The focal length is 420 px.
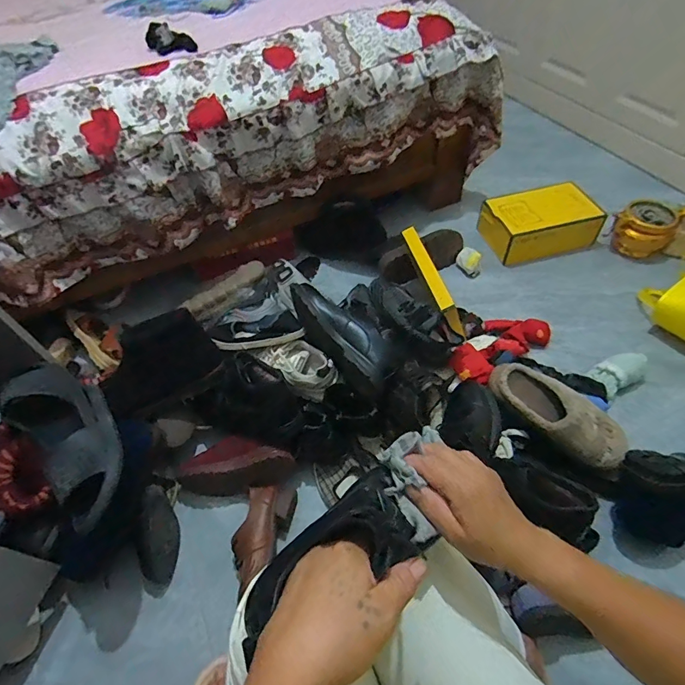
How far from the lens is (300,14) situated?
1130mm

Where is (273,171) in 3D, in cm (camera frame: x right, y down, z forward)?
(-17.1, -42.3, 103.5)

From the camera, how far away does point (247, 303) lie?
1082 millimetres

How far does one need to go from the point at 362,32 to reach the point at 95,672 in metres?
1.390

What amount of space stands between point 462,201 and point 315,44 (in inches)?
24.85

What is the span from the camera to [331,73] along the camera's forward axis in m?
0.948

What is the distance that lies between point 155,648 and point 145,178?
88.9 cm

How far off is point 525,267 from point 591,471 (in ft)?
1.977

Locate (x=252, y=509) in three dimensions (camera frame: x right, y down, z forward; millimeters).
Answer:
(-166, 308, 767)

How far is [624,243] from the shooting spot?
1136mm

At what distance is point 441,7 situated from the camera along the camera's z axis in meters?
1.025

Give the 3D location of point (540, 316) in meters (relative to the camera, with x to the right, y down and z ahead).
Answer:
(0.491, -0.064, 1.036)

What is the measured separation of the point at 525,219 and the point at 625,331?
0.383m

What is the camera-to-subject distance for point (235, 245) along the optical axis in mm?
1189

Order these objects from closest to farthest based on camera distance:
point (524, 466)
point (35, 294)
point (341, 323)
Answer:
point (524, 466), point (341, 323), point (35, 294)

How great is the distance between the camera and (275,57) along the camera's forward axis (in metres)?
0.946

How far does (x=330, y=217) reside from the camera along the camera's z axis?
119.1 centimetres

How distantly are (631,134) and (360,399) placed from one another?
1385mm

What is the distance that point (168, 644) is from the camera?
693mm

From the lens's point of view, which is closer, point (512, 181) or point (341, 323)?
point (341, 323)

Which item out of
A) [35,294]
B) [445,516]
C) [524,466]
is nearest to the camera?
[445,516]

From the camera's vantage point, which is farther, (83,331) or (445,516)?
(83,331)

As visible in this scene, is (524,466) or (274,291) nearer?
(524,466)
